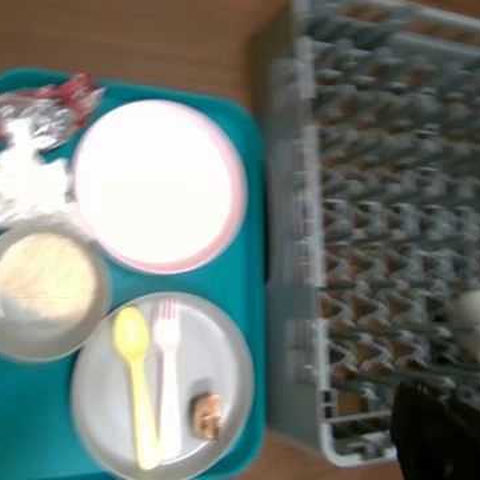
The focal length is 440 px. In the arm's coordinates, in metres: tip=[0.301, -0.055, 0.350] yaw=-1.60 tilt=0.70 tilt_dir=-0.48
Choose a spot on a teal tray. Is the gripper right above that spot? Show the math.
Teal tray: at (31, 448)
Where the gripper would land: (63, 329)
Error right in the picture: about -0.022 m
Error up in the picture: about -0.111 m
Picture right, in the arm's axes = (cos(yaw), sin(yaw)) = (cos(-1.60), sin(-1.60)) = (-0.029, -1.000)
Picture up, in the arm's axes = (-sin(yaw), cos(yaw)) = (1.000, -0.029)
Move = error right * picture right + error up * picture up = -0.022 * (-0.029, -1.000) + (-0.111) * (1.000, -0.029) = (-0.110, 0.025) m
Target = tip + move = (0.301, -0.055) + (-0.110, 0.025) = (0.191, -0.030) m
Distance to move = sqrt((-0.110)^2 + 0.025^2) = 0.113 m
Lined up (within 0.02 m)? 0.113 >= 0.02, so no
